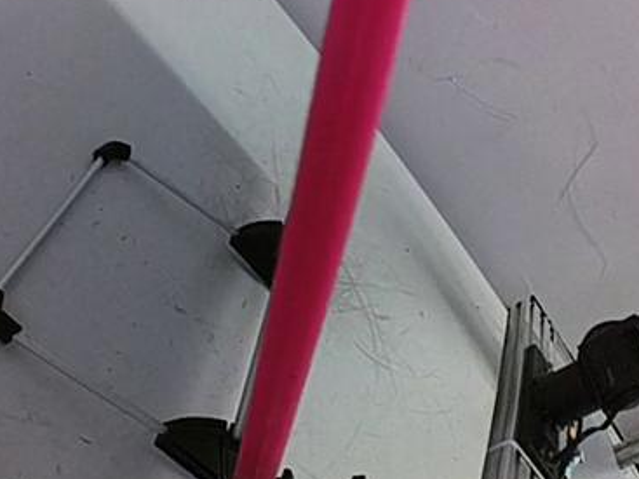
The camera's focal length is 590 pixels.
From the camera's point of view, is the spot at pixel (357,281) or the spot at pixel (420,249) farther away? spot at pixel (420,249)
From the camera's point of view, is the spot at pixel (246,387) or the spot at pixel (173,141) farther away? spot at pixel (173,141)
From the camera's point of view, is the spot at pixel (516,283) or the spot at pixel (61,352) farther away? spot at pixel (516,283)
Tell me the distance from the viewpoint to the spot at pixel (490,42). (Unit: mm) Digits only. 689
